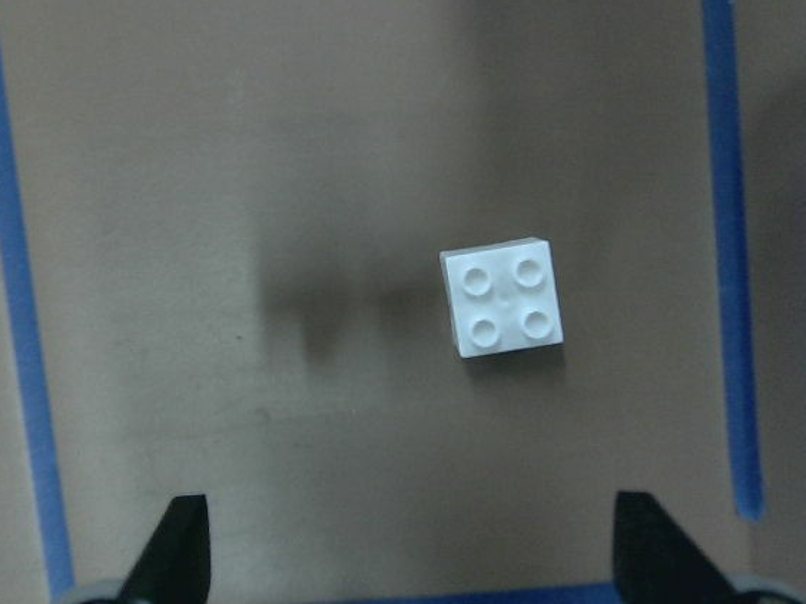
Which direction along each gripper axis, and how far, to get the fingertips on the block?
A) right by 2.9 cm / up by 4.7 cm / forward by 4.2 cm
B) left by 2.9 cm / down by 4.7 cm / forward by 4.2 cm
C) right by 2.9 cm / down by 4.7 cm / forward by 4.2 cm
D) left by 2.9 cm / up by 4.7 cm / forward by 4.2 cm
A

